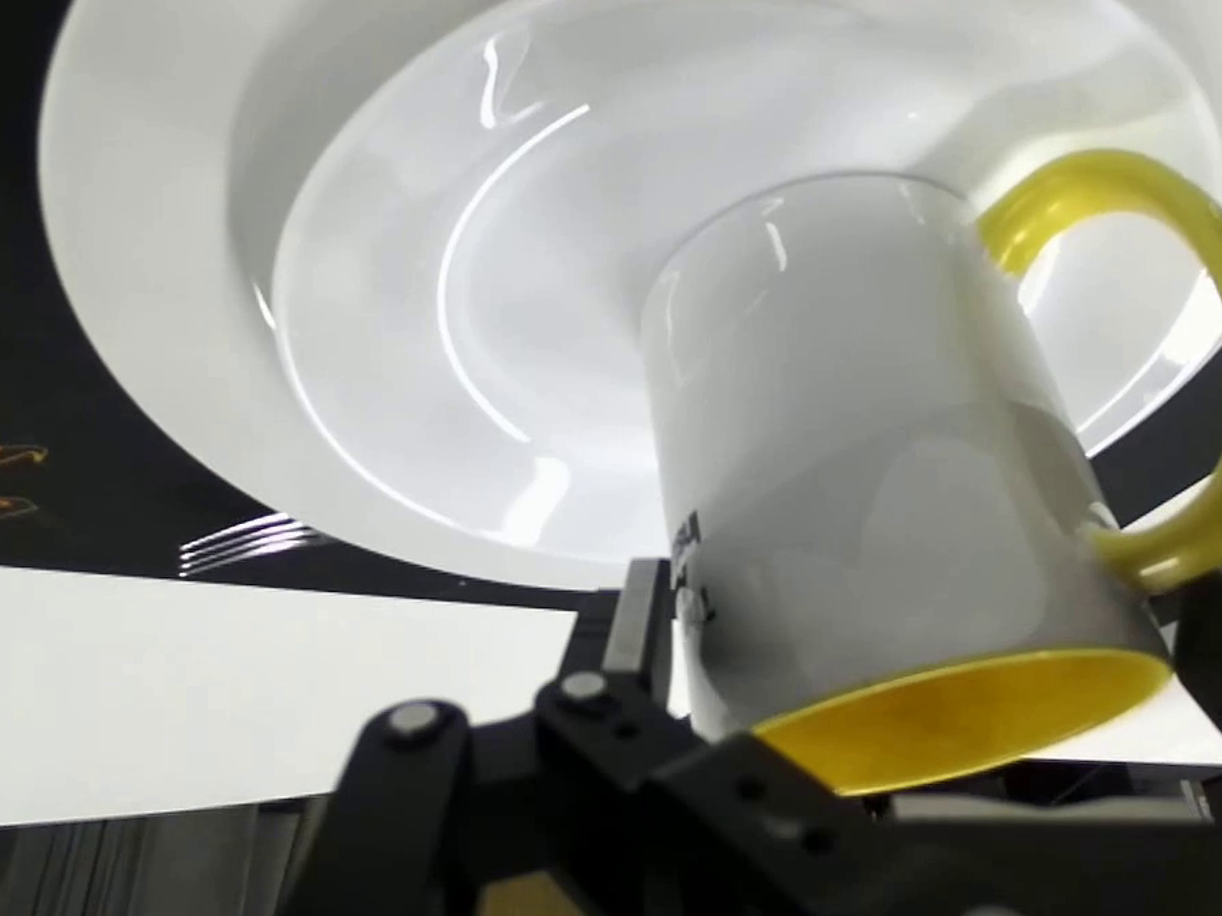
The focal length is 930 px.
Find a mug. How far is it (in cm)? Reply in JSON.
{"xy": [912, 579], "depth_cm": 13.9}
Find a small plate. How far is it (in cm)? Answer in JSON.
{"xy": [604, 113], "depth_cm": 15.5}
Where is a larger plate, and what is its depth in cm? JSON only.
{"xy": [181, 136], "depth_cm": 14.2}
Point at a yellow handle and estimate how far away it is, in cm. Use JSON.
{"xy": [1100, 181], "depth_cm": 16.4}
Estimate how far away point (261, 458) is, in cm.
21.2
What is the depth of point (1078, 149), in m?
0.17
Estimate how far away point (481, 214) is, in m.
0.17
